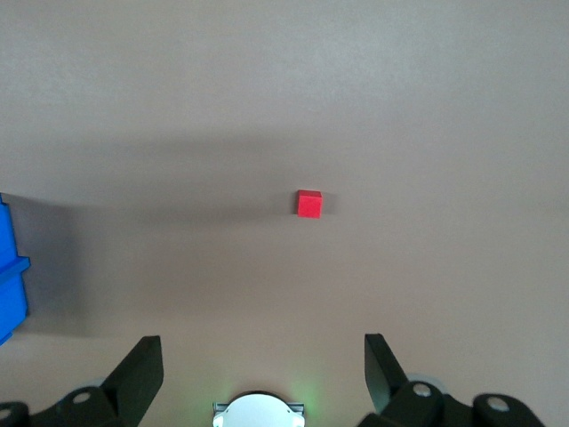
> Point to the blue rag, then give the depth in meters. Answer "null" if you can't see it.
null
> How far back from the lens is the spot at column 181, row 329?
0.646 m.
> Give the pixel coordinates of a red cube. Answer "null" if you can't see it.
column 308, row 204
